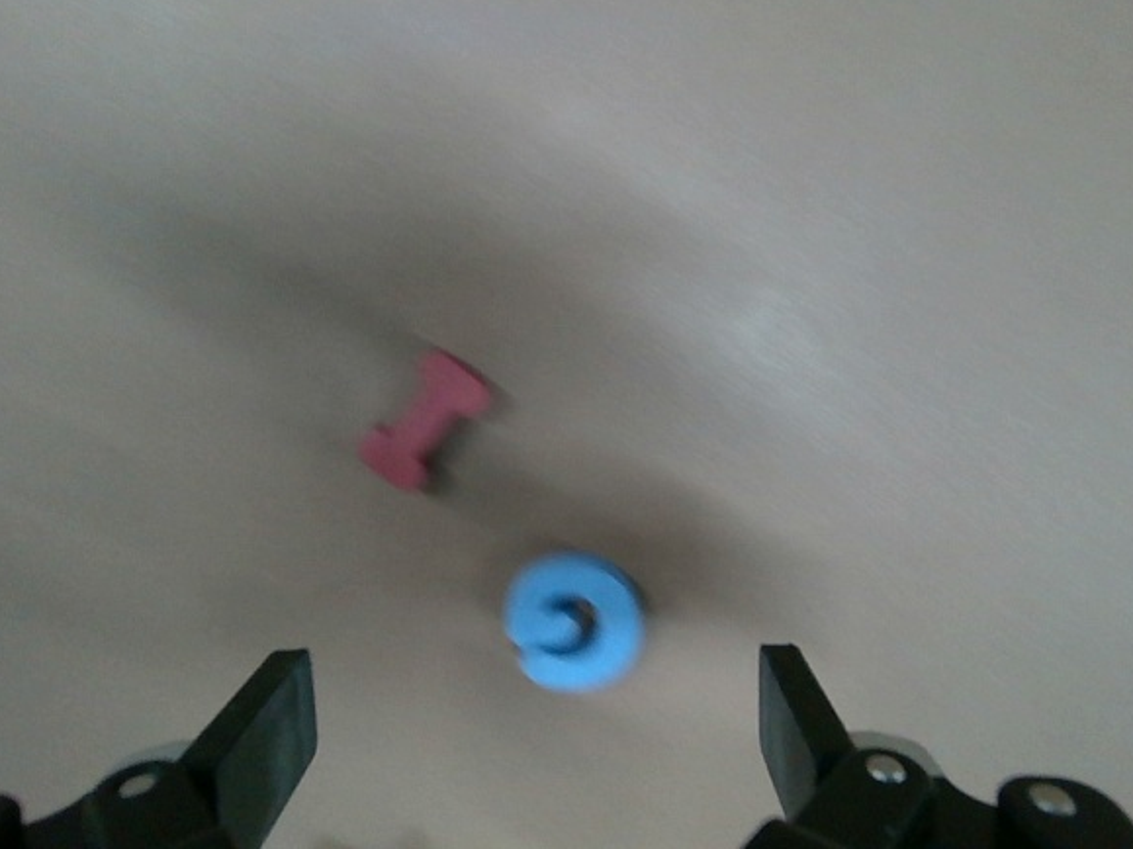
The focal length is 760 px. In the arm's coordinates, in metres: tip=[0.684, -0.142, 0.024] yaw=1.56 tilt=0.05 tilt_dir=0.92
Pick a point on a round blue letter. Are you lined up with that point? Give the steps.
Round blue letter: at (574, 623)
Where the gripper would land: (538, 615)
Offset right in the picture: about 0.009 m
Offset up in the picture: about -0.002 m
Picture right, in the arm's axes = (cos(yaw), sin(yaw)) = (cos(1.56), sin(1.56)) = (0.011, 1.000)
Picture up, in the arm's axes = (-sin(yaw), cos(yaw)) = (-1.000, 0.011)
Move = offset right * picture right + offset up * picture up = 0.009 * (0.011, 1.000) + (-0.002) * (-1.000, 0.011) = (0.002, 0.009) m
Target = tip + move = (0.684, -0.142) + (0.002, 0.009) = (0.686, -0.133) m
Length of the move = sqrt(0.002^2 + 0.009^2) = 0.009 m
Lined up (within 0.02 m)? 0.009 < 0.02, so yes
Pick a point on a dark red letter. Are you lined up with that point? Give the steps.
Dark red letter: at (427, 421)
Where the gripper would land: (538, 615)
Offset right in the picture: about -0.025 m
Offset up in the picture: about 0.049 m
Picture right, in the arm's axes = (cos(yaw), sin(yaw)) = (cos(1.56), sin(1.56)) = (0.011, 1.000)
Picture up, in the arm's axes = (-sin(yaw), cos(yaw)) = (-1.000, 0.011)
Move = offset right * picture right + offset up * picture up = -0.025 * (0.011, 1.000) + 0.049 * (-1.000, 0.011) = (-0.049, -0.024) m
Target = tip + move = (0.684, -0.142) + (-0.049, -0.024) = (0.635, -0.166) m
Length of the move = sqrt((-0.049)^2 + (-0.024)^2) = 0.055 m
Lined up (within 0.02 m)? 0.055 >= 0.02, so no
